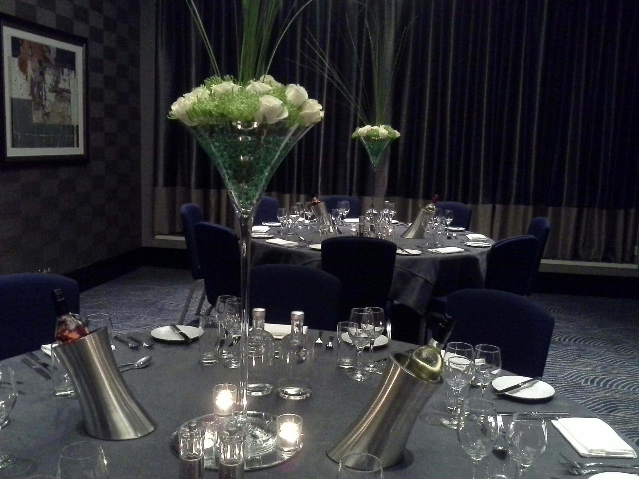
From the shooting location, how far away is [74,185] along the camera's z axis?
5337mm

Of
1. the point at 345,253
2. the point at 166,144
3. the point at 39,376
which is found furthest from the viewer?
the point at 166,144

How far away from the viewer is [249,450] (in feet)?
4.20

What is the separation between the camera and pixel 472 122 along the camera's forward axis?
5.90 metres

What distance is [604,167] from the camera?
5.74 m

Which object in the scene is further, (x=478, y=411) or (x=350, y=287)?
(x=350, y=287)

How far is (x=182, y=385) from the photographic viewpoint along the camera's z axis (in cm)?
160

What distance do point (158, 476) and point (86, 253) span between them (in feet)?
15.7

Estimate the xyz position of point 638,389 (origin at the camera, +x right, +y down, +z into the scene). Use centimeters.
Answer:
(188, 89, 367)

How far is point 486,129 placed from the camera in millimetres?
5877

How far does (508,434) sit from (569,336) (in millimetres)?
3825

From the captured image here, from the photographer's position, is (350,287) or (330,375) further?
(350,287)

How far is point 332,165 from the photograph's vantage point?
617cm

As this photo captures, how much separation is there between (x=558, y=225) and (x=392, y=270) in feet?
10.8

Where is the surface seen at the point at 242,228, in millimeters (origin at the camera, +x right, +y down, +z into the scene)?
(-177, -26, 1430)

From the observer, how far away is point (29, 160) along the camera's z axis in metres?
4.67

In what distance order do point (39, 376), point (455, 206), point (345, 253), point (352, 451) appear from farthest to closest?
point (455, 206) → point (345, 253) → point (39, 376) → point (352, 451)

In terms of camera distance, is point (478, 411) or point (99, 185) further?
point (99, 185)

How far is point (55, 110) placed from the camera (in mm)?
4960

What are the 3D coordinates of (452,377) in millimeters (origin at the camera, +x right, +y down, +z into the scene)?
(320, 333, 1497)

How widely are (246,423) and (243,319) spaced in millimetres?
241

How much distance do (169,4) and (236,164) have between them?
5.43 m

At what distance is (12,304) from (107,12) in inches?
169
